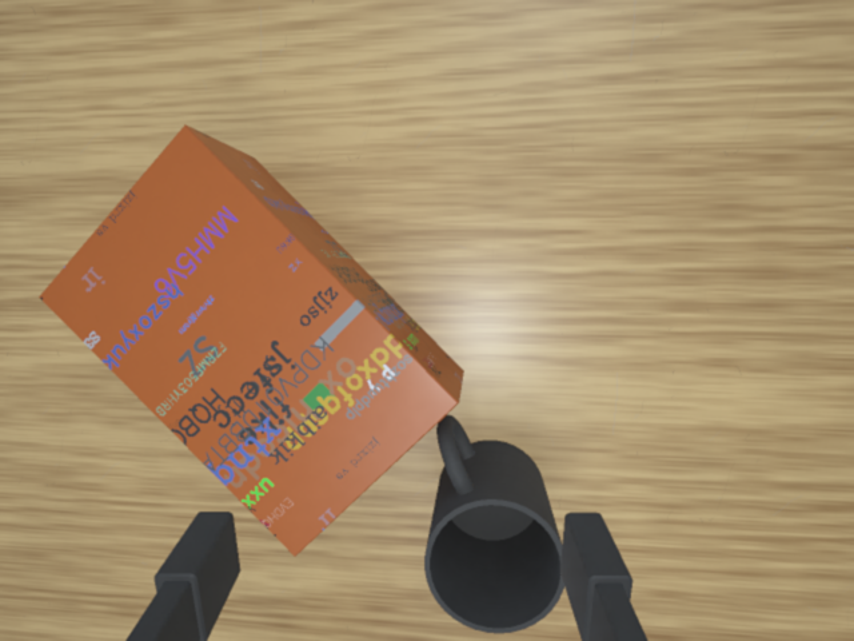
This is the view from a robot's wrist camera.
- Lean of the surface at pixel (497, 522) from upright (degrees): 90
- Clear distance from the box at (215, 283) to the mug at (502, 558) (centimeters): 0.5
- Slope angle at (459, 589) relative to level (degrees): 90
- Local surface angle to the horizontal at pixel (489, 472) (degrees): 90
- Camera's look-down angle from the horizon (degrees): 82
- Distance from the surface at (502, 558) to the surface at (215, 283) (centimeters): 24.9
